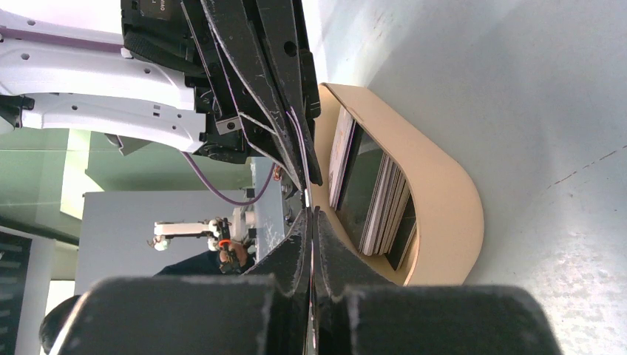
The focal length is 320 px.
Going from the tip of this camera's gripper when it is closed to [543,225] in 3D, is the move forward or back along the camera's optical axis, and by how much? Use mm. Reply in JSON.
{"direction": "back", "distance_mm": 22}

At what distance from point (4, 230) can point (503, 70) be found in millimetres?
3837

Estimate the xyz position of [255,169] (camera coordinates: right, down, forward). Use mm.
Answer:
(-185, -24, 971)

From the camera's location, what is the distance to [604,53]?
107 millimetres

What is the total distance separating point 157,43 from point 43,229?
11.713ft

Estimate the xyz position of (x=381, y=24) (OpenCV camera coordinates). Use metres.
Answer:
(0.051, -0.120, 0.249)

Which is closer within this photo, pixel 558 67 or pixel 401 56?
pixel 558 67

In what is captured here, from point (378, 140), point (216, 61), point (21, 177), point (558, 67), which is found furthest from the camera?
point (21, 177)

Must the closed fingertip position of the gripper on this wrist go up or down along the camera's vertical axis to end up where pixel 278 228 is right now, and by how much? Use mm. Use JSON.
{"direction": "down", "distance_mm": 85}

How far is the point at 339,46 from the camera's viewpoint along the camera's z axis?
0.335 metres

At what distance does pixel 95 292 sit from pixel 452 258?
0.144 metres

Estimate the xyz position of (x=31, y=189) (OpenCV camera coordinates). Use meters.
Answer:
(-2.040, 0.086, 2.258)

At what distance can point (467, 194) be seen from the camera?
0.494 feet

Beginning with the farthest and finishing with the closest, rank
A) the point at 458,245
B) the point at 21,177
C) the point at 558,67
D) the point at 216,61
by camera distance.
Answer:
1. the point at 21,177
2. the point at 216,61
3. the point at 458,245
4. the point at 558,67

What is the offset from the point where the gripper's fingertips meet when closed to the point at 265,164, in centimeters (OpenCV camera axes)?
(-12.4, -5.0, 64.8)

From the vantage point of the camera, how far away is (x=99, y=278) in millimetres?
1920

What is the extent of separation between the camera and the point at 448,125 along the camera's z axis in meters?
0.179

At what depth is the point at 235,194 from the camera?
2.356 m

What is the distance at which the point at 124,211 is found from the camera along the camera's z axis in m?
2.123

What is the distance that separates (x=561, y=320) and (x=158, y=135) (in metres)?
0.453

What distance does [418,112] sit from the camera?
20.6cm

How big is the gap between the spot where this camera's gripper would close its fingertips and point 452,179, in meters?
0.069

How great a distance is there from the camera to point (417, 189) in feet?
0.462

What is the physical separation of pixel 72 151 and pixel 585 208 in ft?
7.940

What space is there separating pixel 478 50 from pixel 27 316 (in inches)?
165.47

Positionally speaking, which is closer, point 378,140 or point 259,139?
point 378,140
